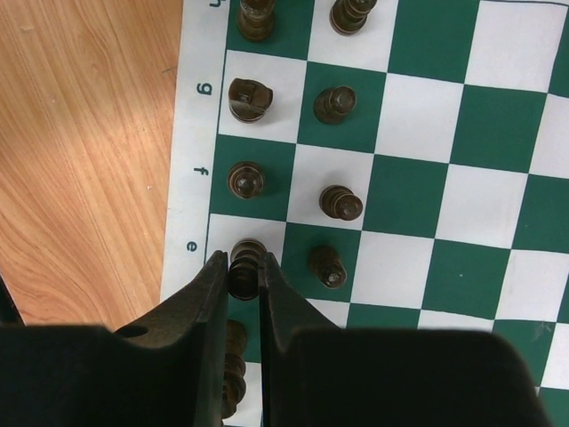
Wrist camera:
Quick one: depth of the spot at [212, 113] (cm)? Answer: 17.2 cm
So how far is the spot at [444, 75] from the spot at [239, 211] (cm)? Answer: 11.3 cm
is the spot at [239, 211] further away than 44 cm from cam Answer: No
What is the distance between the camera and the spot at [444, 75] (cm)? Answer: 18.0 cm
